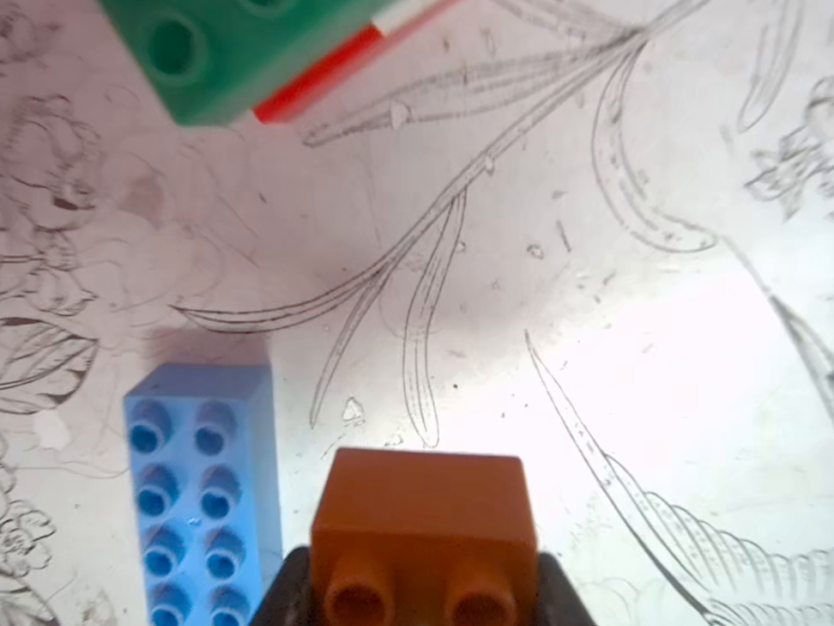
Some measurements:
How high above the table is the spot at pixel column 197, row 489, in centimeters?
around 2.0 cm

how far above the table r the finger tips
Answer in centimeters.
around 6.3 cm

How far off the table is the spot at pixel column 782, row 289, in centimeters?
around 0.0 cm

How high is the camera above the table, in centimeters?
around 14.3 cm

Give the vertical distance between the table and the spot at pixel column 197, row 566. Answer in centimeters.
around 2.0 cm

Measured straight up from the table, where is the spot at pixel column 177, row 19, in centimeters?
around 6.3 cm

